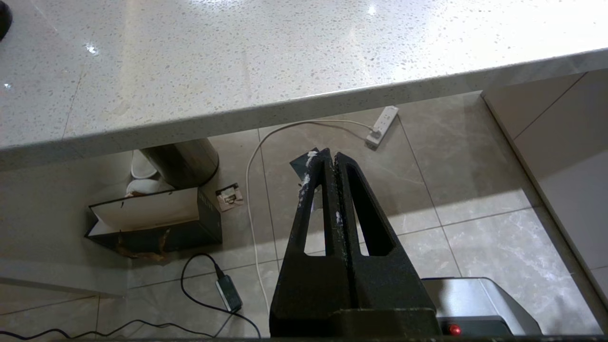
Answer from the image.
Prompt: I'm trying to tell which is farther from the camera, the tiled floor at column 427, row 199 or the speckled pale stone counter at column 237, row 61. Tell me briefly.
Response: The tiled floor.

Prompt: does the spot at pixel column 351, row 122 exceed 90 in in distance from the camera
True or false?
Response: false

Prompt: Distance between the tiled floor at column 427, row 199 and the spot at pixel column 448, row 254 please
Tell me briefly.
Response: Just about 8.4 in.

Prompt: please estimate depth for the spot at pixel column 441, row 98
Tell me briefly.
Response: Looks like 55.0 in.

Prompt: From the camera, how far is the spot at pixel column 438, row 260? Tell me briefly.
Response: Close to 42.5 in.

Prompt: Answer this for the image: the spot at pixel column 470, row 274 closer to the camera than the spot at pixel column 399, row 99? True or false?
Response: false

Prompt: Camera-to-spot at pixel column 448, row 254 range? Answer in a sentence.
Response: It's 42.9 in away.

